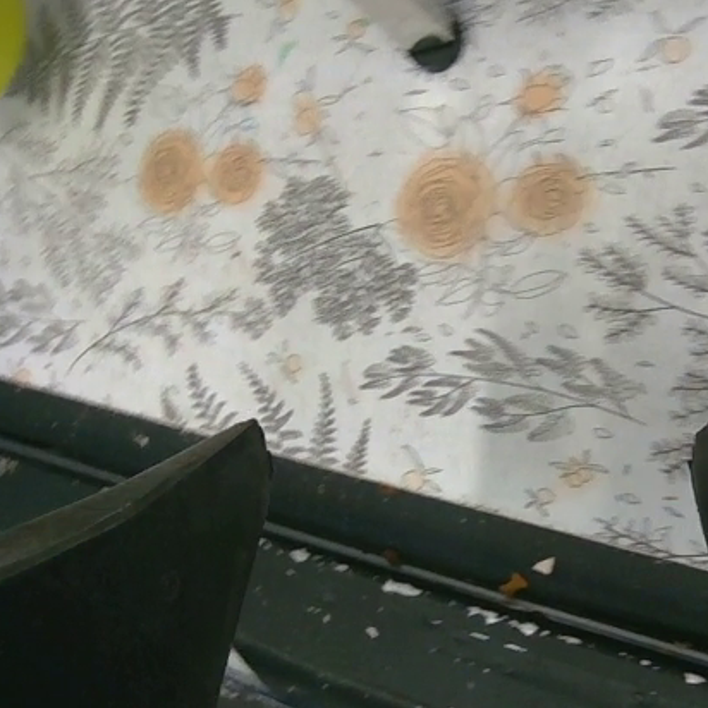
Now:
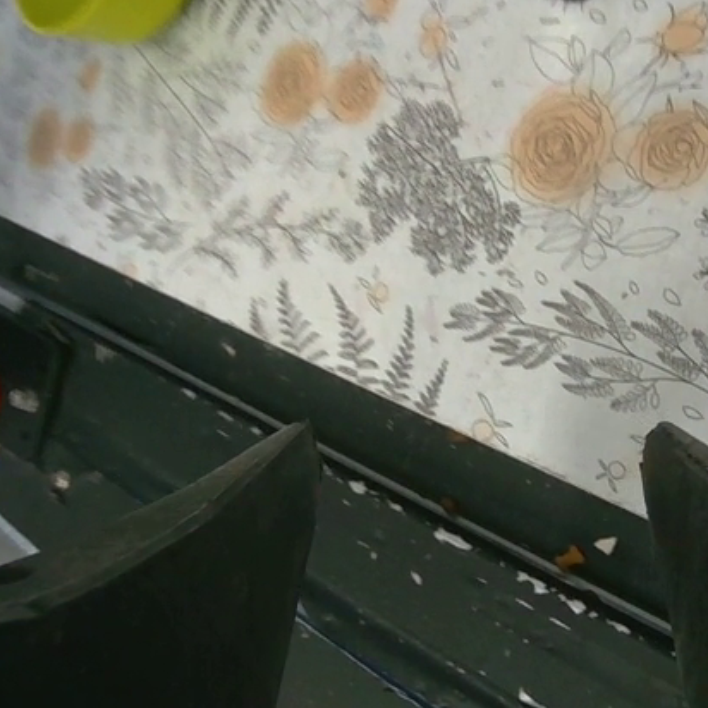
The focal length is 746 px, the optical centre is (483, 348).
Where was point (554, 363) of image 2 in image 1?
[470, 407]
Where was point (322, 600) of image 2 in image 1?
[281, 673]
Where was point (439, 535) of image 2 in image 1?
[387, 587]
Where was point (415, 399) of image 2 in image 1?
[343, 461]
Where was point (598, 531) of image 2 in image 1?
[536, 555]
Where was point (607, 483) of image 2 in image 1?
[536, 510]
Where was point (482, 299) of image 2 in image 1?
[393, 357]
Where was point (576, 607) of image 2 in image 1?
[527, 629]
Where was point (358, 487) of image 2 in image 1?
[300, 555]
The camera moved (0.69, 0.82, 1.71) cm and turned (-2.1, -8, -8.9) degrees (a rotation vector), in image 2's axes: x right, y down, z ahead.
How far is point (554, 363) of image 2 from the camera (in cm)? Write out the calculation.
Match in image 1: (470, 407)
Lens distortion: small
With the camera's turn undone = (470, 407) rotated by (2.1, 8, 8.9) degrees = (567, 385)
Shift in y = 385 − 363 = 22 px
Pixels from centre = 385 − 348 = 37 px
Depth = (focal length × move down − pixels from centre × move ahead) / shift = (746 × 0.82 − 37 × 1.71) / 22 = (611.72 − 63.27) / 22 = 548.45 / 22 = 24.9 cm
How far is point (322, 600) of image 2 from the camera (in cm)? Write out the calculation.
Match in image 1: (281, 673)
Lens distortion: small
With the camera's turn undone = (281, 673) rotated by (2.1, 8, 8.9) degrees = (348, 606)
Shift in x = 348 − 322 = 26 px
Pixels from centre = 348 − 483 = -135 px
Depth = (focal length × move right − pixels from centre × move ahead) / shift = (746 × 0.69 − (-135) × 1.71) / 26 = (514.74 − (-230.85)) / 26 = 745.59 / 26 = 28.7 cm
